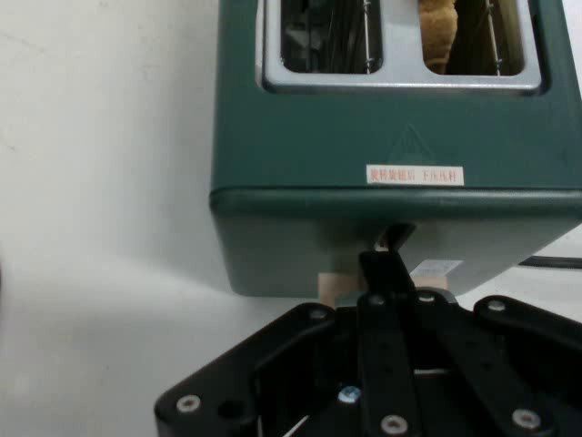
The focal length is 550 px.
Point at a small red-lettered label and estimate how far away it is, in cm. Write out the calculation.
Pixel: (380, 175)
Endpoints: (366, 174), (463, 176)
Span in the image = √((463 - 366)² + (176 - 174)²) = 97 px
Physical span ≈ 3.0 cm
Depth = focal length × physical span / span in the image = 550 × 3.0 / 97 = 17.0 cm
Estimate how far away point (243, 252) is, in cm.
21.9
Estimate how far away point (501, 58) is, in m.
0.205
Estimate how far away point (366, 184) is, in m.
0.172
